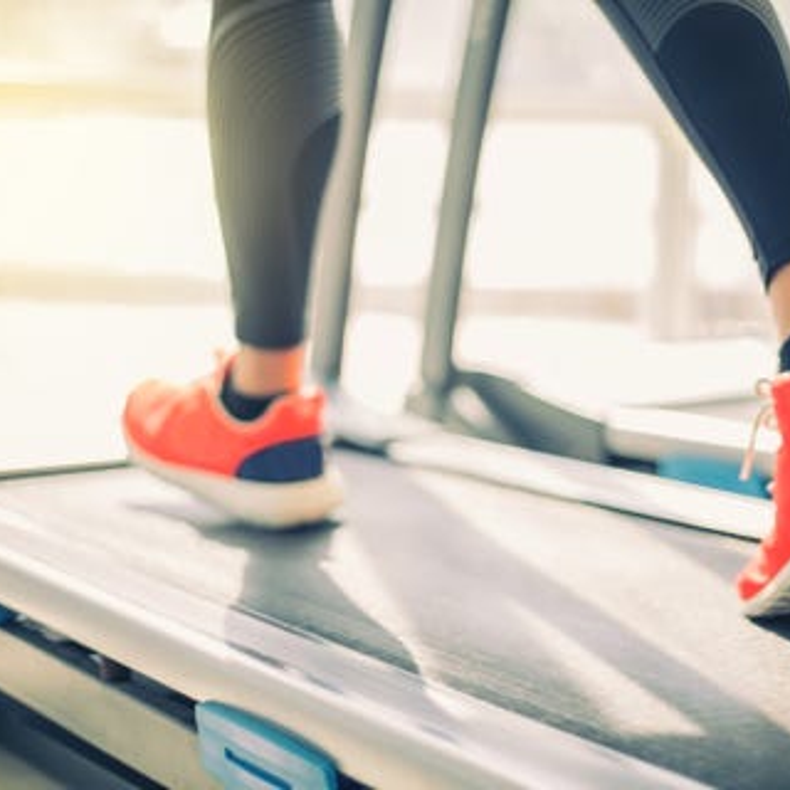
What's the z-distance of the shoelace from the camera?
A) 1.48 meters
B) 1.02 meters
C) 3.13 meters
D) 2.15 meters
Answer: A
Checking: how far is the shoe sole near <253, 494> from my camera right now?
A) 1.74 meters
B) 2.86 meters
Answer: A
